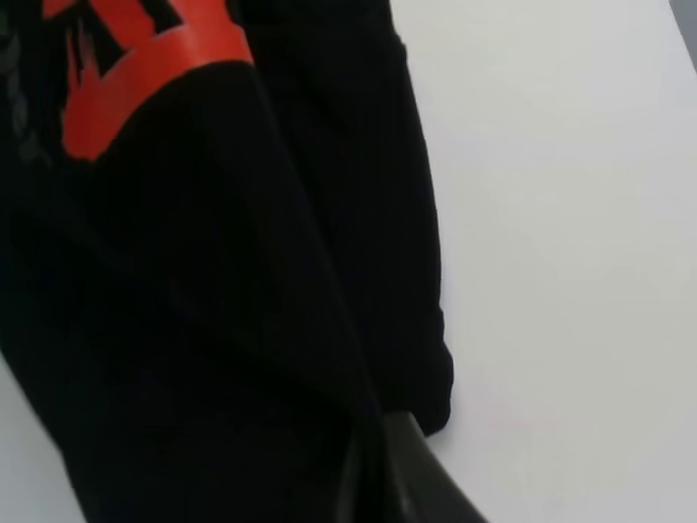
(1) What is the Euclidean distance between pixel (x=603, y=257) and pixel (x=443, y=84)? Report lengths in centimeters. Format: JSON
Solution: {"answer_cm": 12}
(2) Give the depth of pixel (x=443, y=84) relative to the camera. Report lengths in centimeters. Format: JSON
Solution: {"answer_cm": 28}
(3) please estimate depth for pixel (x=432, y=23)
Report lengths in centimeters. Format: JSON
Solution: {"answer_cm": 28}
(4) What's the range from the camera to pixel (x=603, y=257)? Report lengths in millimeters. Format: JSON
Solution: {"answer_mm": 324}
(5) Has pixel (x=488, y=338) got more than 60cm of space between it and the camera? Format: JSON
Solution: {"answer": false}
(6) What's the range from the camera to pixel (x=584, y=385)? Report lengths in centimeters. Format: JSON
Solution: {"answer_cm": 32}
